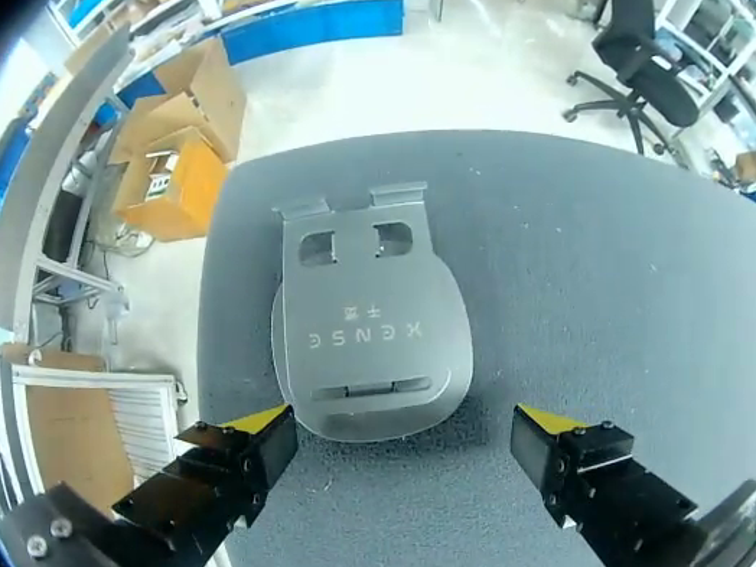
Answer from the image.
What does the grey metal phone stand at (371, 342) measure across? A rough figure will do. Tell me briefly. I'd put it at 0.09m.
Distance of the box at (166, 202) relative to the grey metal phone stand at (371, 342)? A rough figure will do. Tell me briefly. approx 1.01m
